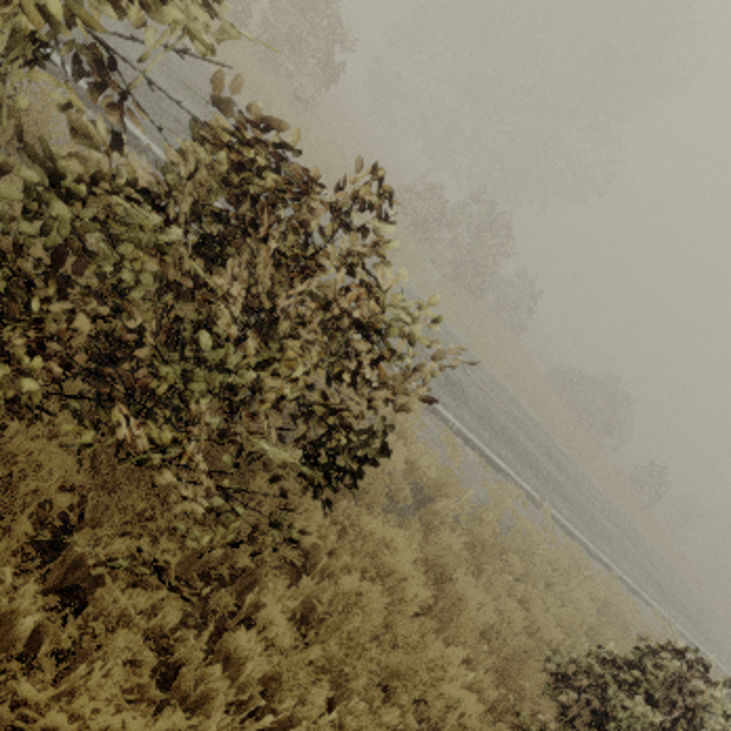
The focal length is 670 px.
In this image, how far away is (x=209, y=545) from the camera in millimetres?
4361

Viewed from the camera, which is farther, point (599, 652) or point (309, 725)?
point (599, 652)

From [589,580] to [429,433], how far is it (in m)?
4.25

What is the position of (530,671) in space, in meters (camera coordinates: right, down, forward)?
(1.64, 3.06, 6.17)

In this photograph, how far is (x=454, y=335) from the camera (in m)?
18.8

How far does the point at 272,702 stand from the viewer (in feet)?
13.3

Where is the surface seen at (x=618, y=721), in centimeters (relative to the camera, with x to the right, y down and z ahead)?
(226, 319, 535)

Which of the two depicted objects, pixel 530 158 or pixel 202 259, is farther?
pixel 530 158

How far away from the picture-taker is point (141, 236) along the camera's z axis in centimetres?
351

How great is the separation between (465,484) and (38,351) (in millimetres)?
8231

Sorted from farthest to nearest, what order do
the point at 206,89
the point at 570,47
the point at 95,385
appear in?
1. the point at 570,47
2. the point at 206,89
3. the point at 95,385

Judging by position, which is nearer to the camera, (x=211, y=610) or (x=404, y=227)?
(x=211, y=610)

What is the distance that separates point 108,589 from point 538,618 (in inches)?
240

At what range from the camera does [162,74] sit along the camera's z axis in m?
11.3

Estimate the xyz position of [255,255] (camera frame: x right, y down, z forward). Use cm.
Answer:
(-56, -55, 389)

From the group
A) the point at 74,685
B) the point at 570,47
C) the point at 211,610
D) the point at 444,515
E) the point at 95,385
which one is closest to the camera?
the point at 74,685

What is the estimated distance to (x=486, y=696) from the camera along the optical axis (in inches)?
234

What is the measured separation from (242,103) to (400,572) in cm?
1244

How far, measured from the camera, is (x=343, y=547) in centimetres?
606

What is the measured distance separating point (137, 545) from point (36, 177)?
73.5 inches
